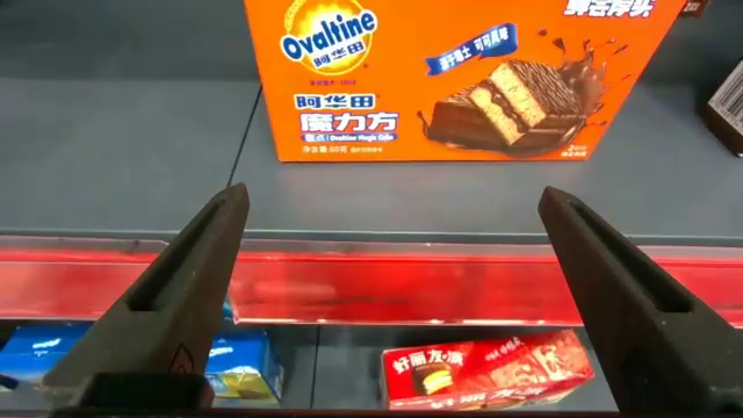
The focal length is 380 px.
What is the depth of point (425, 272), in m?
0.19
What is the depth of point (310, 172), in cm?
21.9
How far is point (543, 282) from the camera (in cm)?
18.9
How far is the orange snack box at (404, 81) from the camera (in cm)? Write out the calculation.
Actual size ≈ 18.1 cm
Edge pixels: (261, 81), (635, 81)
Size in the image = 635 - 261 = 374 px
Distance from the camera = focal length * actual size / size in the image = 380 * 18.1 / 374 = 18.4 cm
